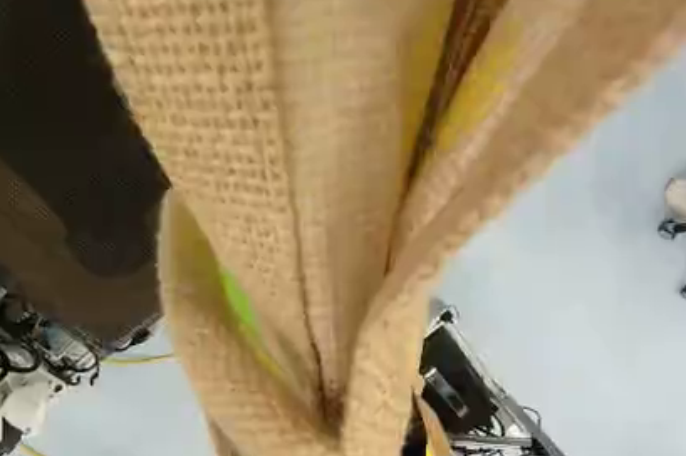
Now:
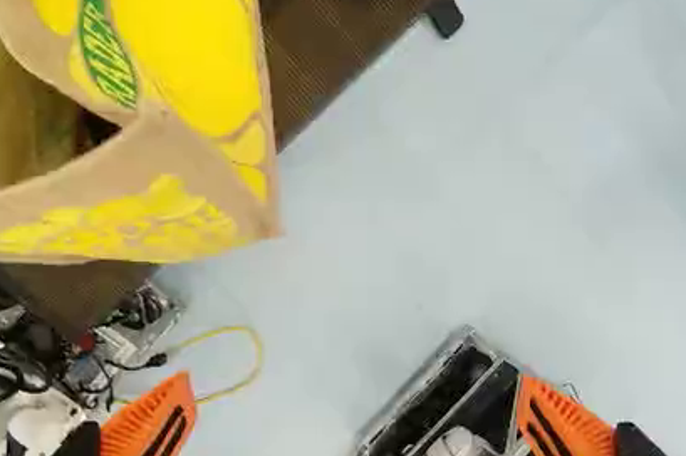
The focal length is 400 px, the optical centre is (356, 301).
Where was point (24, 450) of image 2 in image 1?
[21, 432]
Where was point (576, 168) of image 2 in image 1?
[538, 176]
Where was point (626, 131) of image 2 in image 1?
[587, 149]
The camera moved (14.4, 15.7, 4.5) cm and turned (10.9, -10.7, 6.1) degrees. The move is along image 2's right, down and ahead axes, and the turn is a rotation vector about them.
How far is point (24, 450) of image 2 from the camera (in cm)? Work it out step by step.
In image 1: (21, 432)
Lens distortion: small
Without the rotation = (21, 432) rotated by (-10.9, 10.7, -6.1) degrees = (128, 531)
Shift in x = 128 - 24 = 104 px
Pixels from centre = 128 - 356 = -228 px
Depth = (focal length * move right - pixels from centre * move ahead) / shift = (400 * 14.4 - (-228) * 4.5) / 104 = (5760 - (-1026)) / 104 = 6786 / 104 = 65.2 cm
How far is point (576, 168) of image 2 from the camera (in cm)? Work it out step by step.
In image 1: (538, 176)
Lens distortion: small
Without the rotation = (538, 176) rotated by (-10.9, 10.7, -6.1) degrees = (614, 224)
Shift in y = 224 - 168 = 56 px
Pixels from centre = 224 - 301 = -77 px
Depth = (focal length * move down - pixels from centre * move ahead) / shift = (400 * 15.7 - (-77) * 4.5) / 56 = (6280 - (-346.5)) / 56 = 6626.5 / 56 = 118.3 cm
